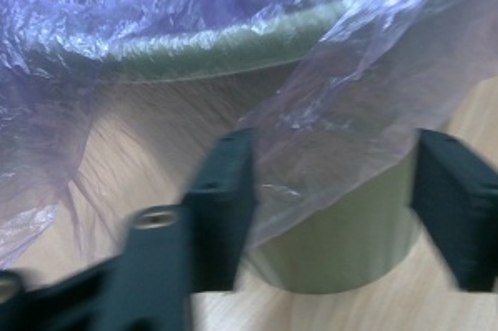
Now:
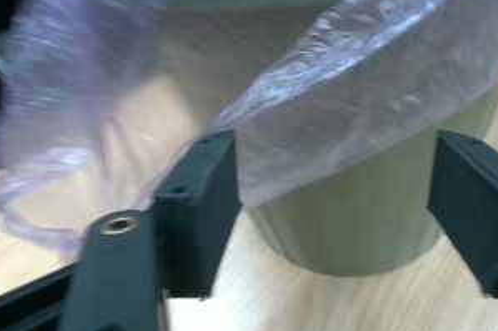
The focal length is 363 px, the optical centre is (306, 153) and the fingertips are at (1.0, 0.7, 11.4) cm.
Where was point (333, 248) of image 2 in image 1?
[307, 270]
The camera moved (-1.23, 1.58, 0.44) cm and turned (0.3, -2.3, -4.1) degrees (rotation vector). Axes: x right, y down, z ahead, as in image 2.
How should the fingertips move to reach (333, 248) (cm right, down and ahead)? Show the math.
Same point in image 1: (307, 270)
Lens distortion: small
Corrected for the turn = (307, 270) rotated by (-0.3, 2.3, 4.1) degrees = (313, 272)
Disparity in y = 272 − 248 = 24 px
Pixels from centre = 272 − 153 = 119 px
Depth = (focal length × move down − pixels from centre × move ahead) / disparity = (363 × 1.58 − 119 × 0.44) / 24 = (573.54 − 52.36) / 24 = 521.18 / 24 = 21.7 cm
Right of the camera = (x − centre x) × depth / focal length = (333 − 306) × 21.7 / 363 = 1.6 cm
Down from the camera = (y − centre y) × depth / focal length = (248 − 153) × 21.7 / 363 = 5.7 cm
Offset = (right, down, depth) − fingertips = (1.6, 5.7, 21.7) − (1.0, 0.7, 11.4) = (0.6, 5.0, 10.3) cm
Would the fingertips close on that exact spot? no
